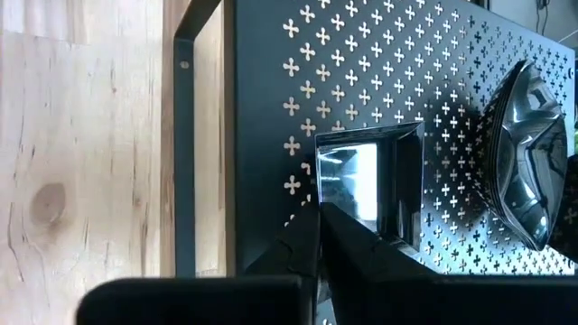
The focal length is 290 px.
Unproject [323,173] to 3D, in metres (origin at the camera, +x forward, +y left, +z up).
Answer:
(0.122, -0.013, -0.004)

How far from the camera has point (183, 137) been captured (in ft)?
0.73

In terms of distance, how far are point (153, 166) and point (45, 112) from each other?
7.0cm

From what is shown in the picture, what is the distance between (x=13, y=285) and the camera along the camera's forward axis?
0.577 ft

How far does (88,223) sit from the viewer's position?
194mm

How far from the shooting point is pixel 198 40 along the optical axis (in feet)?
0.74

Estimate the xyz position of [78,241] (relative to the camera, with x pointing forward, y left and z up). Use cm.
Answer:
(19.1, 14.1, -5.1)

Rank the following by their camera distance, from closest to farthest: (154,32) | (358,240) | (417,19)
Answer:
(358,240)
(417,19)
(154,32)

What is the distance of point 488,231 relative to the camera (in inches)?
7.33

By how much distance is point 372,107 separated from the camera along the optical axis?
0.455 feet

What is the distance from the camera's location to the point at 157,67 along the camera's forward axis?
21.3 cm

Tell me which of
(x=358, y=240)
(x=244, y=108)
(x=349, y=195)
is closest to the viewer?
(x=358, y=240)

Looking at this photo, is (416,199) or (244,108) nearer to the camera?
(244,108)

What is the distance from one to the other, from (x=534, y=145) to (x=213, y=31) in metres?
0.24

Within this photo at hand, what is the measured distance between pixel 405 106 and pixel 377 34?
3.8cm

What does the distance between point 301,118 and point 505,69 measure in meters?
0.16

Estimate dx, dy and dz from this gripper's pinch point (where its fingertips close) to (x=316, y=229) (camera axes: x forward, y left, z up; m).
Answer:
(-0.028, 0.004, 0.000)

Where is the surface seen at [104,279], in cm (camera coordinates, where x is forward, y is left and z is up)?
(19.9, 12.8, -7.9)

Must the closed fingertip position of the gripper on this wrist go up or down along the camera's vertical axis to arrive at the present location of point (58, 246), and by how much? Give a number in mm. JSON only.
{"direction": "down", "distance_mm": 34}

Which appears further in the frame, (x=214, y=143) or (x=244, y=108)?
(x=214, y=143)

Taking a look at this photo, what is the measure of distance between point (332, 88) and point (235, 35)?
0.05 m

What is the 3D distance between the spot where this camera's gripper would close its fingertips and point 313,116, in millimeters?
40

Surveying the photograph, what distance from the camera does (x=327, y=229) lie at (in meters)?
0.09

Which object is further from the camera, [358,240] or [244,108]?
[244,108]

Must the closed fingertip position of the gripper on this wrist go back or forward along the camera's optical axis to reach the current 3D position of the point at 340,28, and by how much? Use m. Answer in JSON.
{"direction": "forward", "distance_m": 0.020}

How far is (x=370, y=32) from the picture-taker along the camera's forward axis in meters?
0.14
